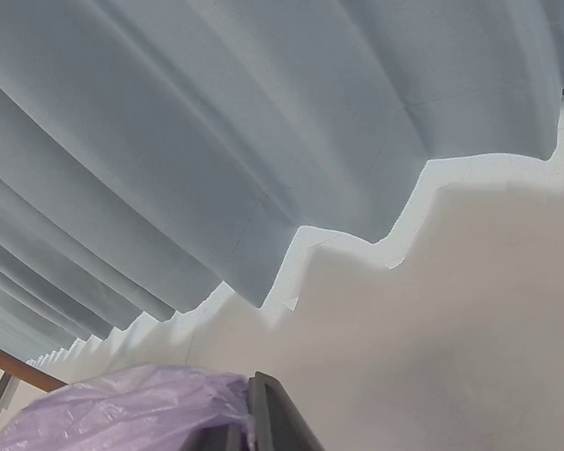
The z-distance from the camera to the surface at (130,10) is 22.2 cm.
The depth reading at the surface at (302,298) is 38.2 cm.
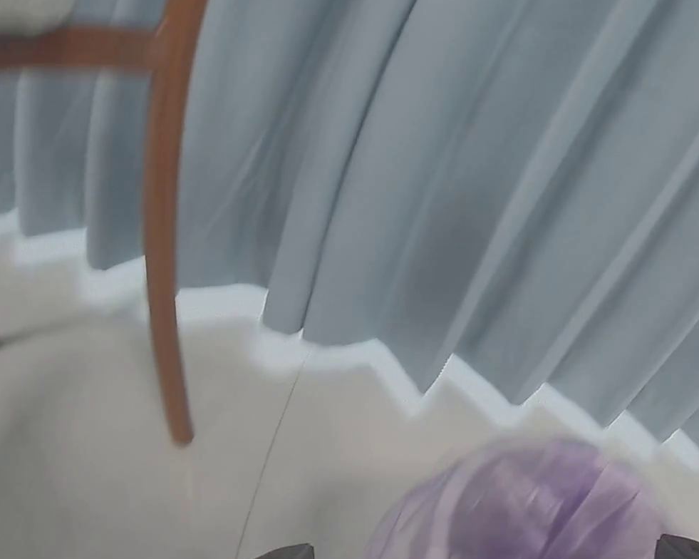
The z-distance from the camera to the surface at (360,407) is 54.1 cm.
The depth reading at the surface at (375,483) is 43.0 cm.
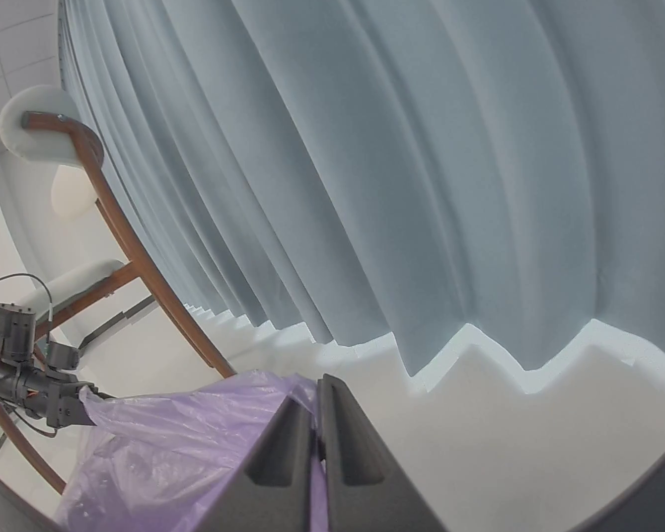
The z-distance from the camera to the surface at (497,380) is 33.6 cm.
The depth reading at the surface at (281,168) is 40.9 cm.
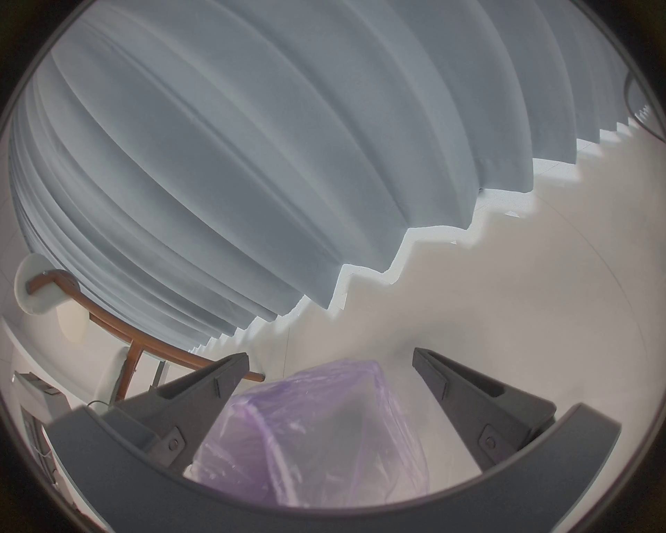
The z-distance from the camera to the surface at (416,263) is 40.5 cm.
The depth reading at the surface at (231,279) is 45.8 cm.
